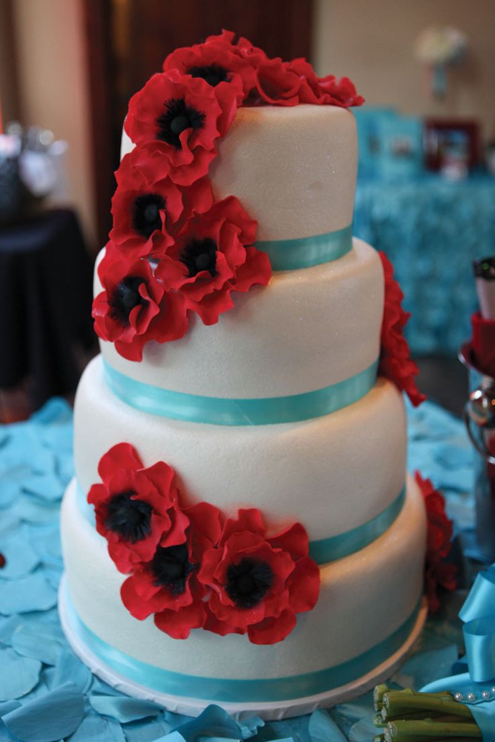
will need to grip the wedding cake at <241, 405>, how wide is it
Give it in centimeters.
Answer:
27.9 centimeters
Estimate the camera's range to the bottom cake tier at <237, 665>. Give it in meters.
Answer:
0.983 meters
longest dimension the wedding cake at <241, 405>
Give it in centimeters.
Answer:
54.6 centimeters
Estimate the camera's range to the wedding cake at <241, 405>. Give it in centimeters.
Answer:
96.0 centimeters
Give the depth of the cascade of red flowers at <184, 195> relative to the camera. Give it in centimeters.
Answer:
92.5 centimeters
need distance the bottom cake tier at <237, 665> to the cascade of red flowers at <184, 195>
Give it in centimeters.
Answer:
38.8 centimeters
